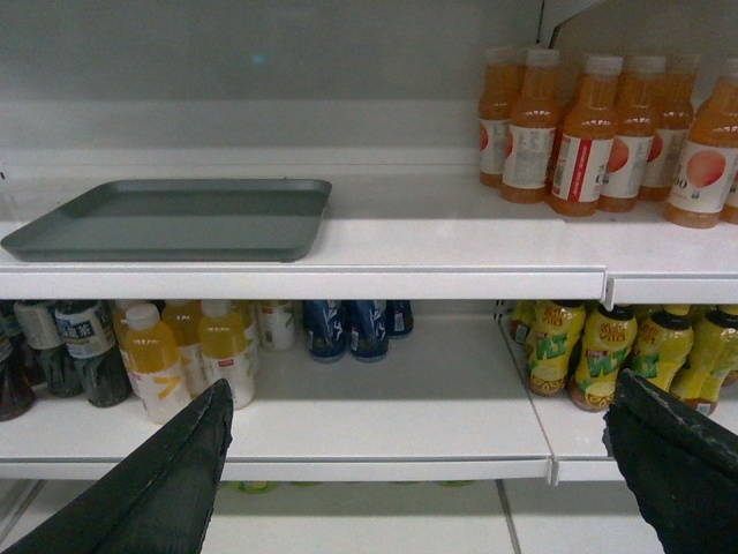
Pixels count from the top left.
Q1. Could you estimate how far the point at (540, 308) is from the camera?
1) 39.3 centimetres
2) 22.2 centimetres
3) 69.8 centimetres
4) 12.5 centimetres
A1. 3

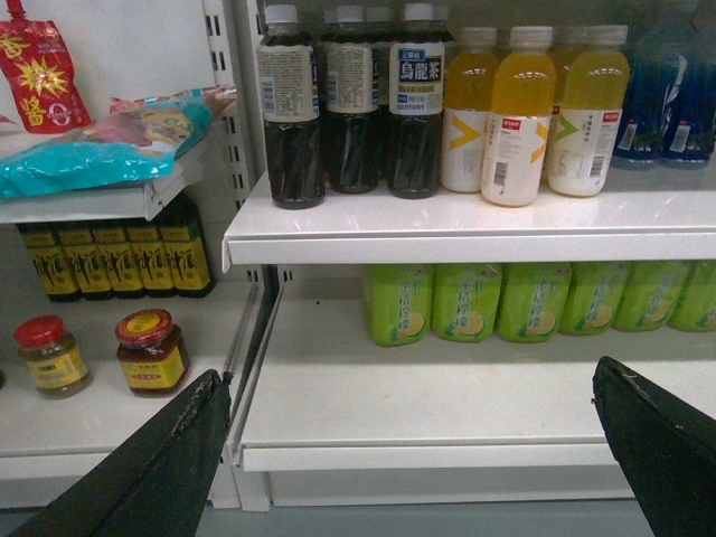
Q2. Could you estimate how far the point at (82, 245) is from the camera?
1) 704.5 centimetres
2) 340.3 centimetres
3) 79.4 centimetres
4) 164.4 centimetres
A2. 3

